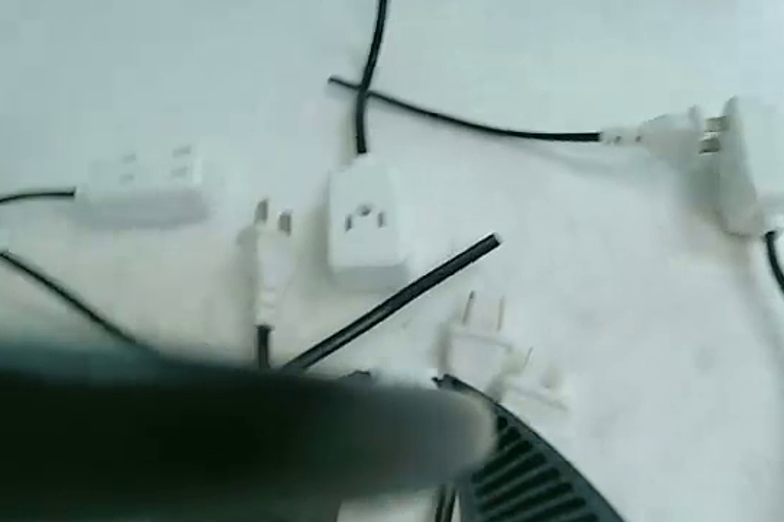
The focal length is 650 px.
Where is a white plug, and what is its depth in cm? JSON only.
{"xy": [367, 255], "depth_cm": 23.5}
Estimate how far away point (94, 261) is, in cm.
25.7
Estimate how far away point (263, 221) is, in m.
0.248
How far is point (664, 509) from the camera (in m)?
0.204
